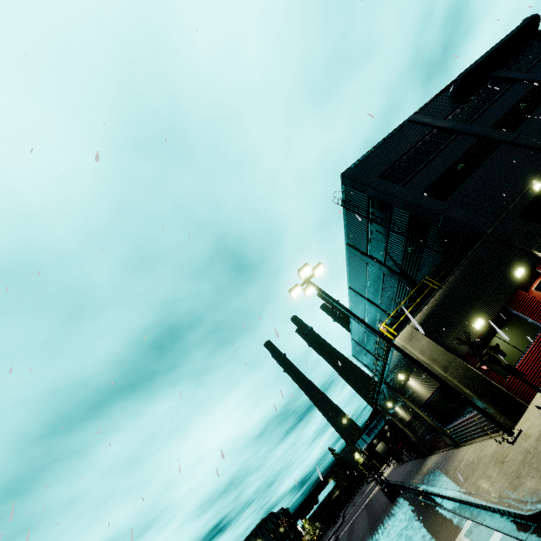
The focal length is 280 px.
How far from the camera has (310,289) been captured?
15.7m

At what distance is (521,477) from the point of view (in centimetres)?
725

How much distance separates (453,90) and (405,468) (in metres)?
36.6

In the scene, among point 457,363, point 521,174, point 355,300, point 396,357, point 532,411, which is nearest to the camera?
point 532,411

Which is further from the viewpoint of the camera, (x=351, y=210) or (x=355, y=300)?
(x=355, y=300)

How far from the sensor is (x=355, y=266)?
28.8m

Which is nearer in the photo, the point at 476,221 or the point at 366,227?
the point at 476,221

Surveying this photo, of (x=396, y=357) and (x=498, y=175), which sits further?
(x=498, y=175)

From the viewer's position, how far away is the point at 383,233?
2197 centimetres

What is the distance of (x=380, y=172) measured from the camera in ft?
65.4

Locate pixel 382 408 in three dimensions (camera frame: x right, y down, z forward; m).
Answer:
(10.28, 12.43, 25.21)

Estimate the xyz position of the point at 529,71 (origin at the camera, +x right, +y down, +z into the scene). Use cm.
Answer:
(2113, -1612, 2226)

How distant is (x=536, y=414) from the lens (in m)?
9.26

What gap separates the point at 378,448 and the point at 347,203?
80890mm

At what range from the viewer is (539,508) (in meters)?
5.70

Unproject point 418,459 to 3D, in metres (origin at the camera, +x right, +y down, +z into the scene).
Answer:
(14.58, 18.35, 27.23)

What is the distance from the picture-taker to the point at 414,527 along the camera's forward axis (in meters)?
13.5

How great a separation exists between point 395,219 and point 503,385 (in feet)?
39.1

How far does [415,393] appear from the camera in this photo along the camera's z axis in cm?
1632

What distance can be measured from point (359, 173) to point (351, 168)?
88cm

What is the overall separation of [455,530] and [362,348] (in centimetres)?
3651

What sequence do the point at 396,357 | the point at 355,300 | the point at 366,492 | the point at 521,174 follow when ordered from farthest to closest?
1. the point at 366,492
2. the point at 355,300
3. the point at 521,174
4. the point at 396,357

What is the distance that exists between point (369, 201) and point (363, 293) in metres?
13.9
